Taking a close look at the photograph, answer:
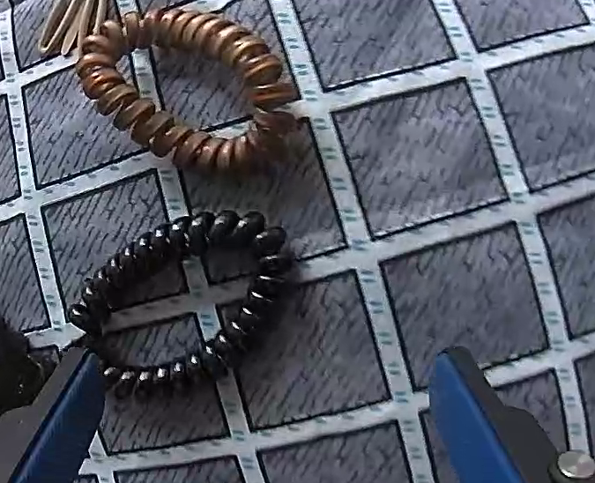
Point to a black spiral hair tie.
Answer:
[182, 294]

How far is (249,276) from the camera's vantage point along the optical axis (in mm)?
135

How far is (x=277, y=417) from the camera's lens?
0.134 m

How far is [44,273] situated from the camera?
0.465 ft

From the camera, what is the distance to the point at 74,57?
14.5 cm

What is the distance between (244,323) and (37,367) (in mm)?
63

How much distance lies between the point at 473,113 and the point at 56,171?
0.379ft

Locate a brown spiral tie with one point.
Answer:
[182,92]

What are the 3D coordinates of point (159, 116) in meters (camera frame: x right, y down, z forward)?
(-0.034, -0.030, 0.127)

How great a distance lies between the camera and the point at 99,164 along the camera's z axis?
5.58 inches

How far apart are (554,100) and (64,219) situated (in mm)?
138

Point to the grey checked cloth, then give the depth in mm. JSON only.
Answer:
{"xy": [544, 144], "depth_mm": 129}

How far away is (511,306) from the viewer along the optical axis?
5.07 inches

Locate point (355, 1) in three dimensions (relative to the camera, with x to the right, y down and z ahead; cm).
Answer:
(1.6, -6.4, 13.6)

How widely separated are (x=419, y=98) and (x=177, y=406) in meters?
0.102

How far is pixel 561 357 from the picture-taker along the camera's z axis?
12.7 cm

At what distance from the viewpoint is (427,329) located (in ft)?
0.430
